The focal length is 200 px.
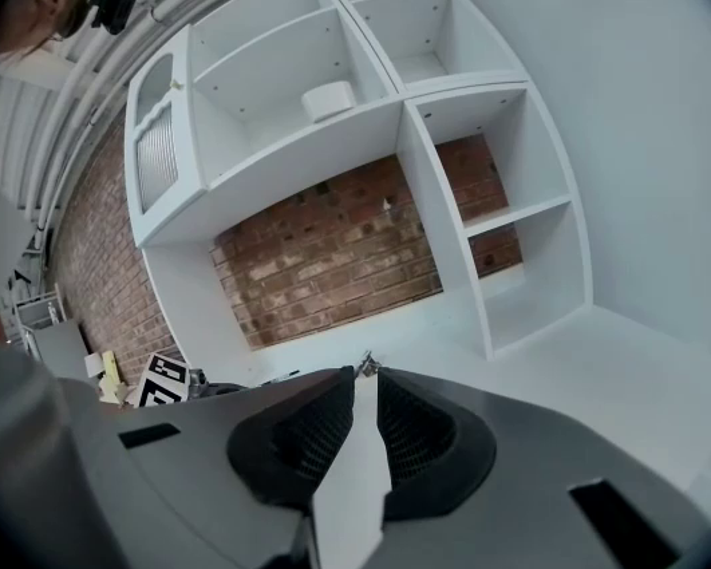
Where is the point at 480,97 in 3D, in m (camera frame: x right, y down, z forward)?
(0.231, -0.352, 0.250)

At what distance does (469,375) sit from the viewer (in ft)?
1.096

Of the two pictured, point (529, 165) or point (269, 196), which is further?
point (269, 196)

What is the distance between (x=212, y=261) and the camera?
0.639 m

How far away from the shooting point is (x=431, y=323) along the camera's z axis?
562 mm

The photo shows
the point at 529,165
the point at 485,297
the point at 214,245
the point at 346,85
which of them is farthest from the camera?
the point at 214,245

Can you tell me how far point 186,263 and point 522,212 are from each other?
0.864m

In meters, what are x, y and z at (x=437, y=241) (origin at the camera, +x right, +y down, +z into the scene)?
(0.190, -0.099, 0.441)

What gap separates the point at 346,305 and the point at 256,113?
0.716 meters

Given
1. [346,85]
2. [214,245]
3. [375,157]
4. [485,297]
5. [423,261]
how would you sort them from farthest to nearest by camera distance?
[214,245] → [423,261] → [485,297] → [375,157] → [346,85]

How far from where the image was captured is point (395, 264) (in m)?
0.644

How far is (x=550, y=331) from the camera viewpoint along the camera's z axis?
1.036ft

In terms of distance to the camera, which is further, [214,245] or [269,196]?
[214,245]

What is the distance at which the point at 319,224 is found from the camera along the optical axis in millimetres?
641

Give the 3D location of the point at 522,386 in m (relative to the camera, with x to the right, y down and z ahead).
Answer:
(0.270, 0.172, 0.252)

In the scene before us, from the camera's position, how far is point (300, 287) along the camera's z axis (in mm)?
696

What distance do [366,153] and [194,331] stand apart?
67.9cm

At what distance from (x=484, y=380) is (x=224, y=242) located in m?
0.888

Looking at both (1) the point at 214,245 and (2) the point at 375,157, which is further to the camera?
(1) the point at 214,245

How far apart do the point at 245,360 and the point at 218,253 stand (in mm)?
415

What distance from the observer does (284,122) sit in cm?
50.9

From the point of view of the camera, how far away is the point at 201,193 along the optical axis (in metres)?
0.335

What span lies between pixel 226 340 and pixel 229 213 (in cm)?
40.4
